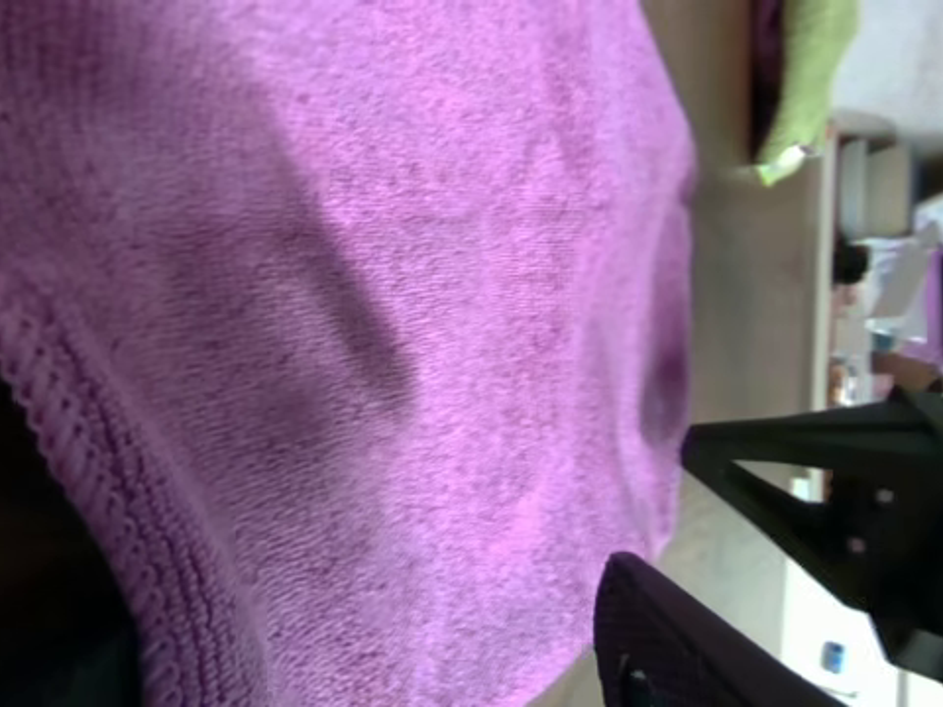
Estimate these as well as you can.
* **the purple cloth at (303, 215) lateral position vs fingertips:** left by 16 millimeters
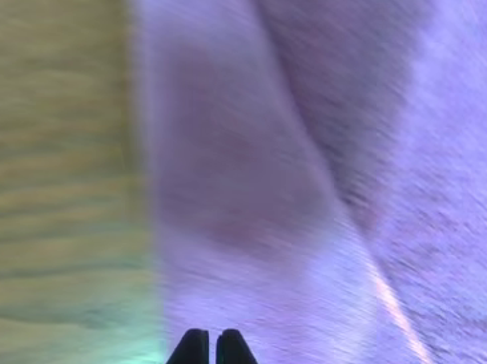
* **the purple cloth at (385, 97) lateral position vs fingertips:** right by 63 millimeters
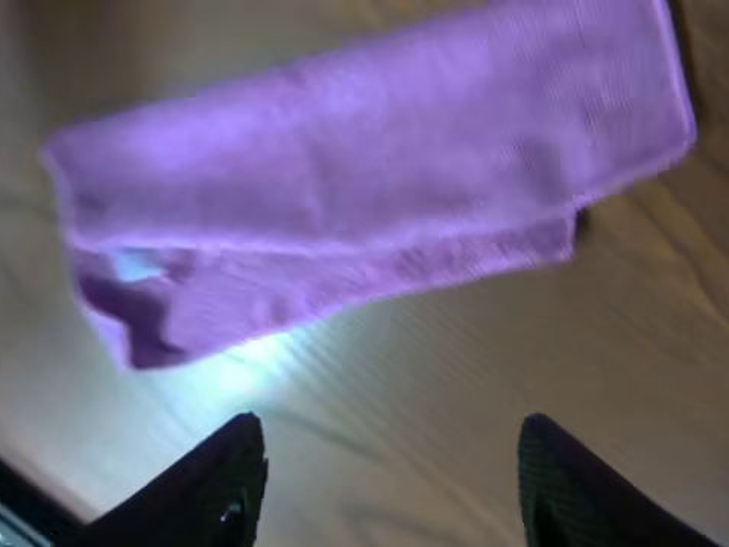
* **the purple cloth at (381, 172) lateral position vs fingertips:** left by 3 millimeters
